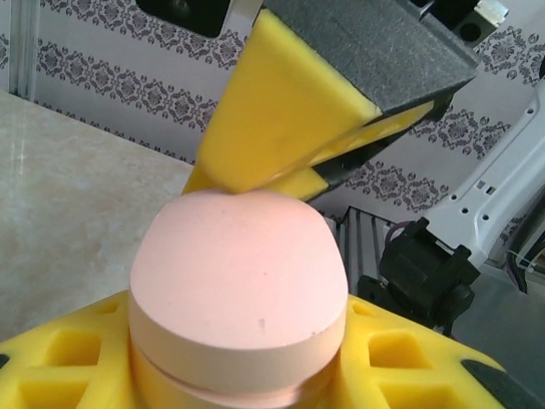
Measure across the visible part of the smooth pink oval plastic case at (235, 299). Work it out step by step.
Real size: about 3.5 cm
Edge pixels: (129, 299), (347, 299)
Apparent size = 347 - 129 = 218 px
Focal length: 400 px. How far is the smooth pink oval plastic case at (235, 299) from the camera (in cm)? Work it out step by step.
Depth = focal length * real size / apparent size = 400 * 3.5 / 218 = 6.4 cm
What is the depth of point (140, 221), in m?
0.542
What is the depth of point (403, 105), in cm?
8.5
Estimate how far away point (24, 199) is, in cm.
51.1
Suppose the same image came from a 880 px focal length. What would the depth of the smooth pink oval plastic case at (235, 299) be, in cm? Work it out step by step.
Depth = focal length * real size / apparent size = 880 * 3.5 / 218 = 14.1 cm
